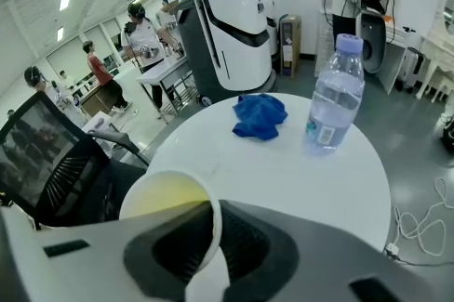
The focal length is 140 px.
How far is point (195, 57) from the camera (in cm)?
111.6
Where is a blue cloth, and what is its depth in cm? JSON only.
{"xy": [260, 115], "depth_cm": 27.0}
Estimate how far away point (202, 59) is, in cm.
110.4
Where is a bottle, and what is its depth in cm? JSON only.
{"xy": [335, 96], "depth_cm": 13.7}
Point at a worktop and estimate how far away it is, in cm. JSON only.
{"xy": [284, 173], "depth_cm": 22.0}
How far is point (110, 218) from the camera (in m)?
0.40
